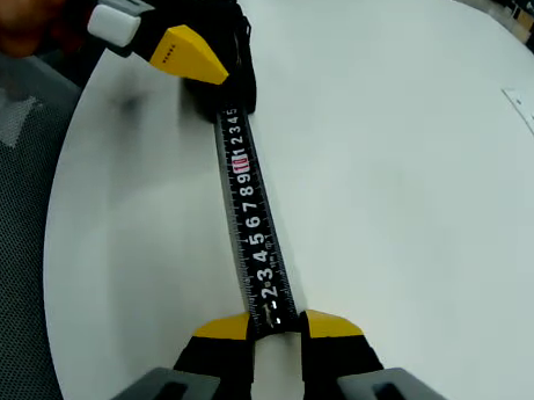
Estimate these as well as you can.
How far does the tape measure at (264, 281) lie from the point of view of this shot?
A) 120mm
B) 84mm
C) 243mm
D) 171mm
A
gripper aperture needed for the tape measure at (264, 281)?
24mm
